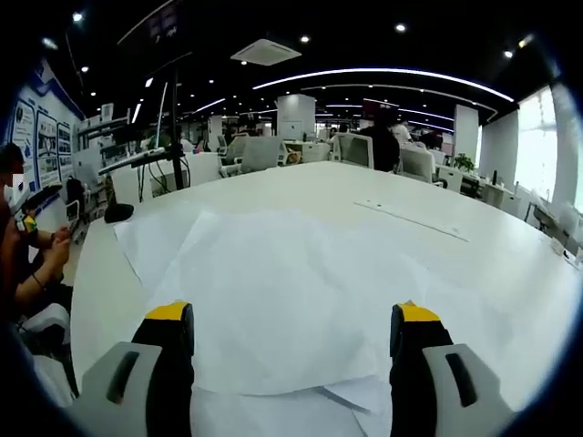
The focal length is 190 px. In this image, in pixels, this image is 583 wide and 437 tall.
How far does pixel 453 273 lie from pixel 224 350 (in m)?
0.290

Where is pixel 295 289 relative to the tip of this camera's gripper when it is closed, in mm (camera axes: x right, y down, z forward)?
(-8, 15, 61)

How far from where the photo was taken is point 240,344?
0.127 m

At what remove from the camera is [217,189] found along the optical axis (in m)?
0.520

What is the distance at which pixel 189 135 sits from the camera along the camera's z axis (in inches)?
171.58

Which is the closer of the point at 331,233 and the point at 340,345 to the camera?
the point at 340,345

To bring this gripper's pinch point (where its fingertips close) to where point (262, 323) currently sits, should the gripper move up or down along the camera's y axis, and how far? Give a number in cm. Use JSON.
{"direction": "down", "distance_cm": 3.4}

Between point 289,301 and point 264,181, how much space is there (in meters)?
0.482

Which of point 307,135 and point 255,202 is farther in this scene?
point 307,135

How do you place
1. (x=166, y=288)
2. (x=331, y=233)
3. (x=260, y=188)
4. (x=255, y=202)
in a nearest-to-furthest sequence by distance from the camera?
(x=166, y=288), (x=331, y=233), (x=255, y=202), (x=260, y=188)

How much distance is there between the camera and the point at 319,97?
4.699 meters

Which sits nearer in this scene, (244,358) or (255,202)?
(244,358)

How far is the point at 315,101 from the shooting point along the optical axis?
182.98 inches

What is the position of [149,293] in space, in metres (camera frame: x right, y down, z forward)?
(-0.162, 0.083, 0.162)

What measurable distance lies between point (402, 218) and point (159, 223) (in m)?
0.496

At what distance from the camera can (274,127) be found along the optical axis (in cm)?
466.6

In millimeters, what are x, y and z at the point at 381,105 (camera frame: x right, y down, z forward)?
(1350, -1753, 2286)

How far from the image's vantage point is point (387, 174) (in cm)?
81.3

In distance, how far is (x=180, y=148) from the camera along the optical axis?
2.250 feet

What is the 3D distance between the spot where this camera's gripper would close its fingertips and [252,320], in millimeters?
61

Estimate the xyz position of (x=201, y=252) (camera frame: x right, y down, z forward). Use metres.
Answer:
(-0.124, 0.044, 0.241)

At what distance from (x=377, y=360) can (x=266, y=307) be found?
110mm

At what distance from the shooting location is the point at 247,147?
213.2cm

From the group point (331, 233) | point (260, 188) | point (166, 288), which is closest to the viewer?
point (166, 288)

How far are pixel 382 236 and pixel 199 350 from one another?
0.962 ft

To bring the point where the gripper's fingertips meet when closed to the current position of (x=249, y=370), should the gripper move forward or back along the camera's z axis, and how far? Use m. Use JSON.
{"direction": "back", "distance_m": 0.022}

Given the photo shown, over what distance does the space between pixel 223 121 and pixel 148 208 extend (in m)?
5.098
